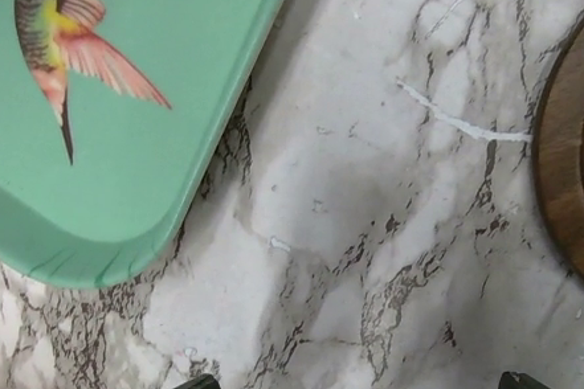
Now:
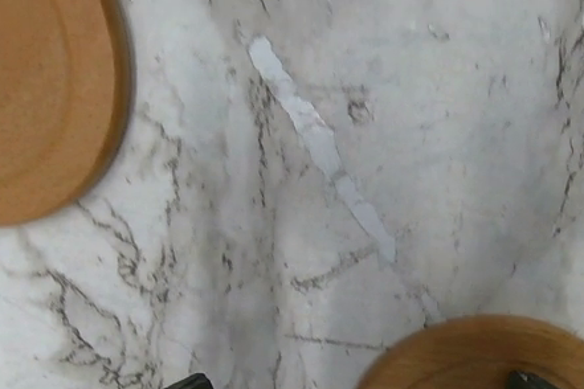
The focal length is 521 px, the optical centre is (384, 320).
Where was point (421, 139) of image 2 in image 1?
out of view
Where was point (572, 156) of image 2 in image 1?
out of view
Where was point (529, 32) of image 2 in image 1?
out of view
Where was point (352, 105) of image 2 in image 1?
out of view
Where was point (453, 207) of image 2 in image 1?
out of view
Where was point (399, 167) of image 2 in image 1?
out of view
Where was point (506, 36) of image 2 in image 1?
out of view
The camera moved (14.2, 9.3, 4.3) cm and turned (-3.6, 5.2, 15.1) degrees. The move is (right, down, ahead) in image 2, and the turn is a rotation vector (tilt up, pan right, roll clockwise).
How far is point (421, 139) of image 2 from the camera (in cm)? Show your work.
Same point in image 1: out of view, so can't triangulate
Estimated depth ≈ 13.0 cm
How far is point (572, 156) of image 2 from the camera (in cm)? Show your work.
Same point in image 1: out of view, so can't triangulate
Estimated depth ≈ 13.0 cm
